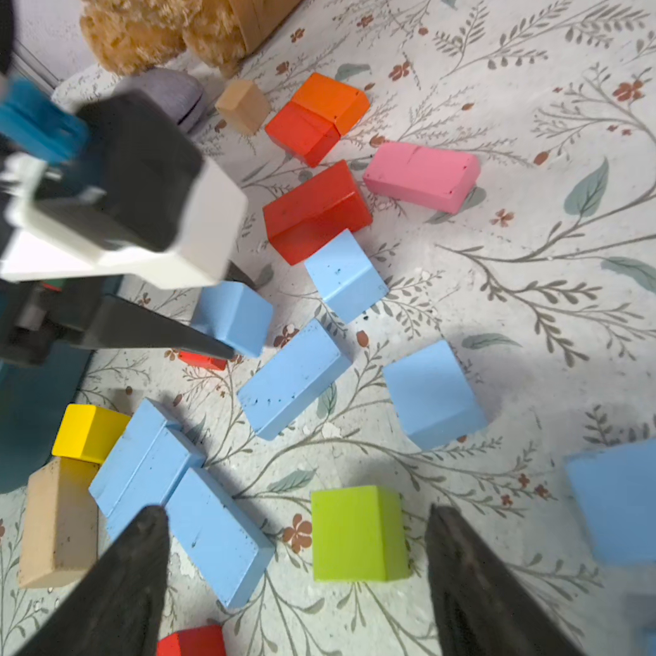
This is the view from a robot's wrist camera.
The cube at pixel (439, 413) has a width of 3 cm.
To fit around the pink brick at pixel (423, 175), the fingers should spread 3 cm.
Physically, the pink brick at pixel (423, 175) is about 6 cm in length.
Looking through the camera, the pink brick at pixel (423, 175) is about 24 cm away.
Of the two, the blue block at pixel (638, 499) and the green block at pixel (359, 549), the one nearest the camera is the blue block.
